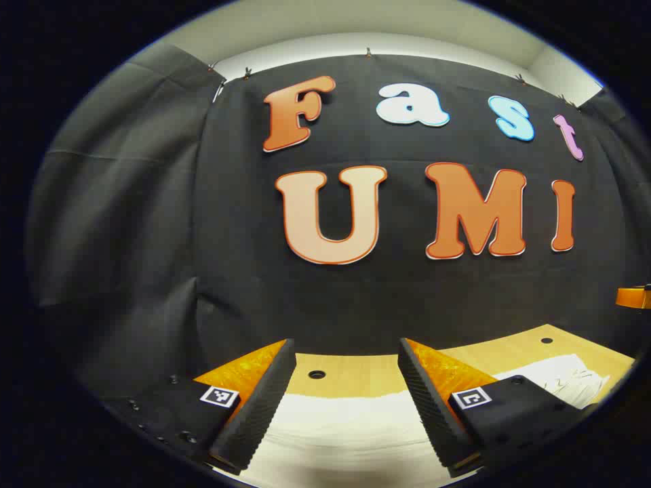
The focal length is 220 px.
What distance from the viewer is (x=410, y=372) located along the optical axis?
0.105 meters

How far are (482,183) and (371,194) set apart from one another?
367 mm

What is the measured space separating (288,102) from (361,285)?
2.603ft

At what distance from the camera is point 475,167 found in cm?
52.8

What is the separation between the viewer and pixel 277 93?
2.154 feet

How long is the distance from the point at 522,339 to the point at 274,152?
1.199 meters

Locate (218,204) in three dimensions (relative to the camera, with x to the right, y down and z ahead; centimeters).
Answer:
(-37.6, -15.6, 67.9)

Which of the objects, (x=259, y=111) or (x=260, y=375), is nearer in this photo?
(x=260, y=375)

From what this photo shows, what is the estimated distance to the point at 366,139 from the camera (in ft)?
1.985

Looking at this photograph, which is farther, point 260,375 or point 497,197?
point 497,197

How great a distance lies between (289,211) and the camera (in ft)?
2.202

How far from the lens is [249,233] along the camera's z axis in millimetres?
697

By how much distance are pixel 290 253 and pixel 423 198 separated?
0.449 m

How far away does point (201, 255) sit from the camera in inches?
26.39

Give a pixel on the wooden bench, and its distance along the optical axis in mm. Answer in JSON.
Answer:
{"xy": [511, 352], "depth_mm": 431}

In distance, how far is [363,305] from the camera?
2.090 feet

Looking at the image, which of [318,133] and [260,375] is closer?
[260,375]

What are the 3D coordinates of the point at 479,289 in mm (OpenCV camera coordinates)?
(489, 164, 553)
